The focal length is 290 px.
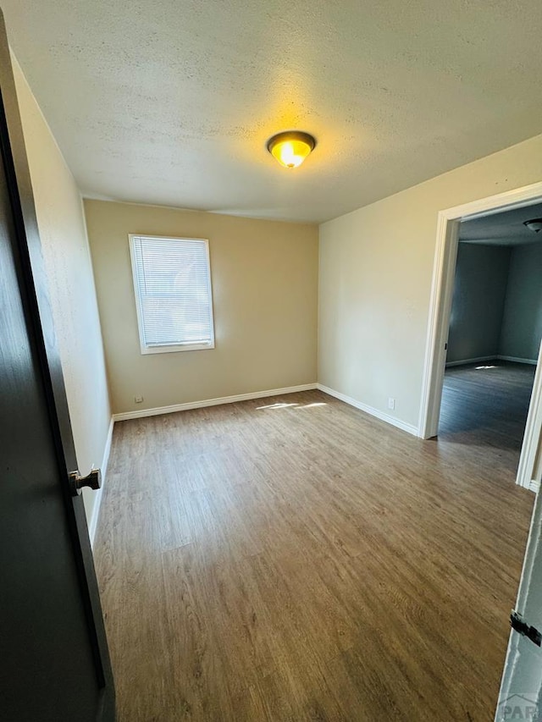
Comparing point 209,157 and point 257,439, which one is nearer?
point 209,157

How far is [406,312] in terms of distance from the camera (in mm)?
3102

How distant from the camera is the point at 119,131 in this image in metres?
1.88

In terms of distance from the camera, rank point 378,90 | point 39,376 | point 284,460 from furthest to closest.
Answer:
point 284,460, point 378,90, point 39,376

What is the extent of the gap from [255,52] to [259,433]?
2929mm

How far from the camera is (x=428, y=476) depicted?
242cm

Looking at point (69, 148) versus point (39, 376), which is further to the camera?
point (69, 148)

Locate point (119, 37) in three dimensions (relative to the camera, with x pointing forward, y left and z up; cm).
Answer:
(122, 63, 135)

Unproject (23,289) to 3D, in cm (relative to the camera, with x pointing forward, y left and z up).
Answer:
(65, 55, 16)

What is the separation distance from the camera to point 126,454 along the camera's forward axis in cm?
286

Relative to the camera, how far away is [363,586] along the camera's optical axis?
4.97 ft

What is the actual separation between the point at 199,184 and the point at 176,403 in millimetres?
2604

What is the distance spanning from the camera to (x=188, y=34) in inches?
47.7

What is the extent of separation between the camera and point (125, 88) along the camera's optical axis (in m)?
1.50

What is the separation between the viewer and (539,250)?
19.9 ft

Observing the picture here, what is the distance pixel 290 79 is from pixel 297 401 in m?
3.45

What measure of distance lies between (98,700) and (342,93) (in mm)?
2670

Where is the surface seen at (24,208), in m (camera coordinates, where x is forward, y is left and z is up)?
(0.70, 0.59, 0.37)

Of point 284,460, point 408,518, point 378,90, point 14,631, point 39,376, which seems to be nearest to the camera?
point 14,631

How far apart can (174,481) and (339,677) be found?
170 centimetres

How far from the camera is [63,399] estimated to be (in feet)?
2.88

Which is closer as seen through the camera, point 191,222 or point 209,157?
point 209,157

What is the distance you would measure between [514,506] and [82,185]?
445 centimetres
